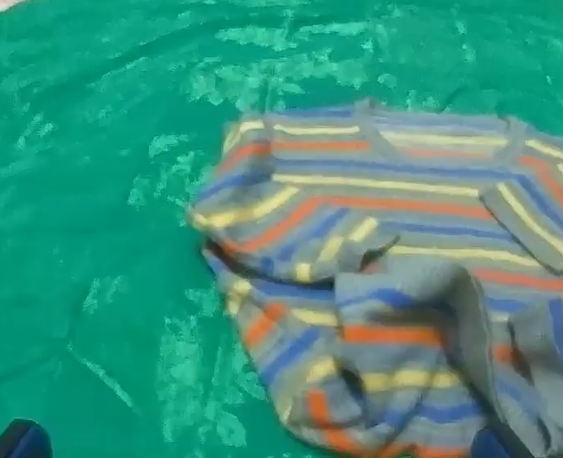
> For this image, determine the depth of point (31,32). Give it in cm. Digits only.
85.5
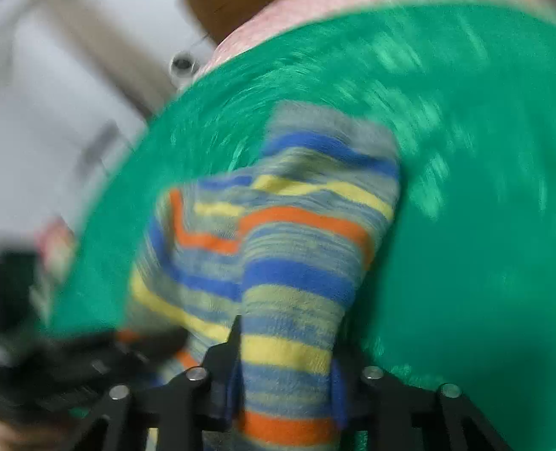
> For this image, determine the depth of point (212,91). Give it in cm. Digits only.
58.6
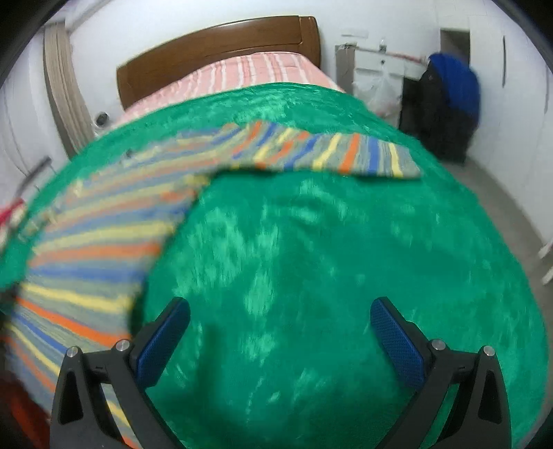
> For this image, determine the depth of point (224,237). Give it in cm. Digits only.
17.4
